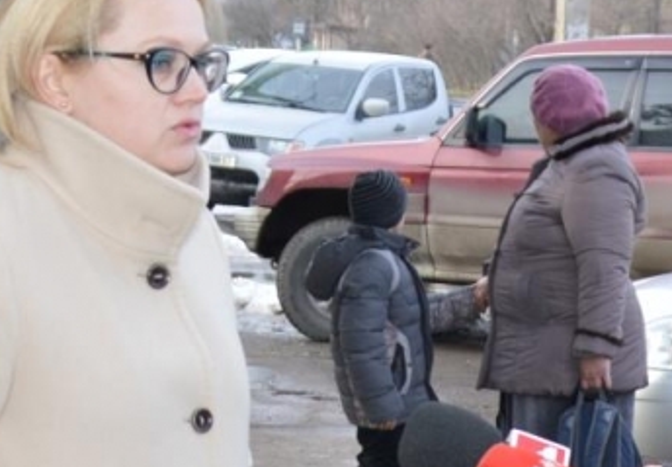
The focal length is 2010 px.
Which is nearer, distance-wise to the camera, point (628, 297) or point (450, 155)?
point (628, 297)

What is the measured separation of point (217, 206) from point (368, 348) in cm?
1166

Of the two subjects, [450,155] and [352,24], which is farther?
[352,24]

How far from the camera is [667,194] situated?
1238 cm

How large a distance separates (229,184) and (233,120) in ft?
2.56

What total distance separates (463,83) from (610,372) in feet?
156

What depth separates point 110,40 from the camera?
2.90m

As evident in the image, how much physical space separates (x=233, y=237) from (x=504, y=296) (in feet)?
38.1

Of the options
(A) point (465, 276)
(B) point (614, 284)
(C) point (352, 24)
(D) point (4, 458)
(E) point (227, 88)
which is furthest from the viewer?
(C) point (352, 24)

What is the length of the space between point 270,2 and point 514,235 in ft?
198

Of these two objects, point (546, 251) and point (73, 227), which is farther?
point (546, 251)

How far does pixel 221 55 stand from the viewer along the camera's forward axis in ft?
9.90

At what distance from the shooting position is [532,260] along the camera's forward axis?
7655 mm

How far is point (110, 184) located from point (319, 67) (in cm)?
1788

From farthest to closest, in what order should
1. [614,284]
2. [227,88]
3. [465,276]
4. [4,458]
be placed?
[227,88] > [465,276] > [614,284] > [4,458]

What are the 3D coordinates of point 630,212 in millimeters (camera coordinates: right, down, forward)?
(1114, -82, 7557)

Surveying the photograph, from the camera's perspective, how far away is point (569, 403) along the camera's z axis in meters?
7.65

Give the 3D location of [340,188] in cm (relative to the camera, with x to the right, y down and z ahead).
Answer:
(4, -31, 1408)

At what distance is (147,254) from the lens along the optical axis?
9.43 ft

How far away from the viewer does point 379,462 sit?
7.63 m

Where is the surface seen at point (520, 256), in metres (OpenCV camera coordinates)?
(0.71, 0.09, 7.70)

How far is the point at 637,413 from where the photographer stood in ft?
28.0

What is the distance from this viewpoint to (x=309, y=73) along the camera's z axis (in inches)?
804
